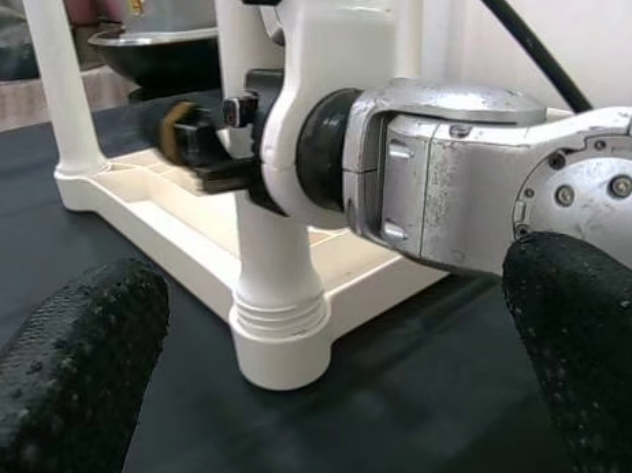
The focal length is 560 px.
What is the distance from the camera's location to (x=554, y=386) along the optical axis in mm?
85

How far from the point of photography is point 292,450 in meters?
0.250

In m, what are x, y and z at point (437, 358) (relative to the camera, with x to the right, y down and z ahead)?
(0.064, 0.065, 0.298)

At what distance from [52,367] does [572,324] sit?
0.070 m

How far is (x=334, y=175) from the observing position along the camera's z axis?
19.4cm

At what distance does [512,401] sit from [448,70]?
612mm

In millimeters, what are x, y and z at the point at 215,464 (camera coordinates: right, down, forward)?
(-44, 100, 245)

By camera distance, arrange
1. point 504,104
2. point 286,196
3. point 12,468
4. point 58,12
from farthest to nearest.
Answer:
point 58,12 > point 286,196 > point 504,104 > point 12,468

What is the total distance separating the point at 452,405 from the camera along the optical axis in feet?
0.877

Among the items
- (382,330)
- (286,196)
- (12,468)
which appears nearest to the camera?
(12,468)

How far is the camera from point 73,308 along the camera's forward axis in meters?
0.076

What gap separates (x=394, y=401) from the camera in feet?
0.894

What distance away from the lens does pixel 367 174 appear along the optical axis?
18.3 centimetres

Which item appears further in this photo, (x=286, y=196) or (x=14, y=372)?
(x=286, y=196)

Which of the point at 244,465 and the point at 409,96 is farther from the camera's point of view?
the point at 244,465

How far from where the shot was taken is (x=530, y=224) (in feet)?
0.509

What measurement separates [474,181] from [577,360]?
0.292ft

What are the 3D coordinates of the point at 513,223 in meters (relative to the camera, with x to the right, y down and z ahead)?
(0.055, -0.004, 0.158)

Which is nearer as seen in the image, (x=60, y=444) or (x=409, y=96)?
(x=60, y=444)

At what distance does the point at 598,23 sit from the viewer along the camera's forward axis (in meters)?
0.625

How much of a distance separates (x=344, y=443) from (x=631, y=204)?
16.6cm

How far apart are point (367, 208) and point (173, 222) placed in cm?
27.7
